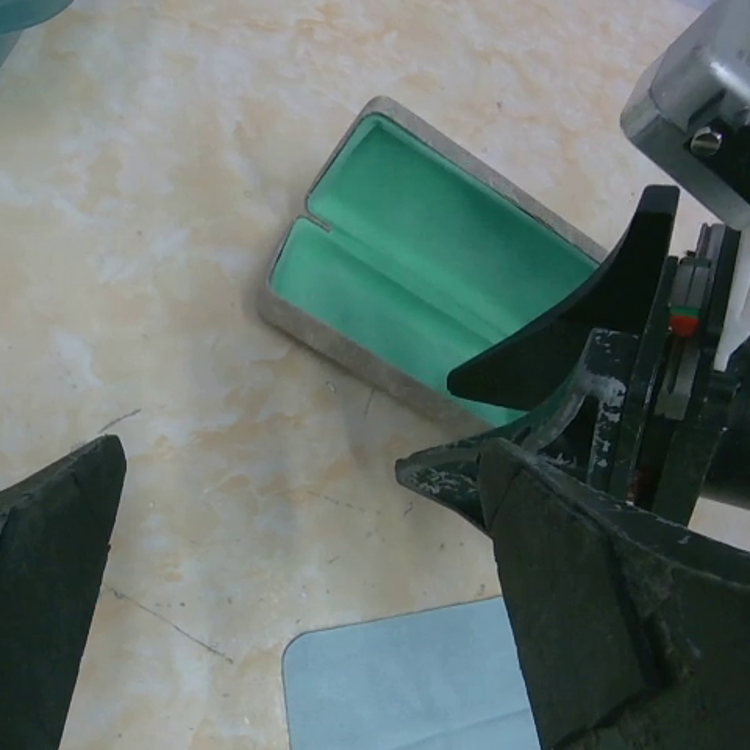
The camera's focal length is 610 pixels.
> Left/right offset of the light blue cloth at (425, 680) with respect to the end effector in inches?
I'd say 2.2 inches right.
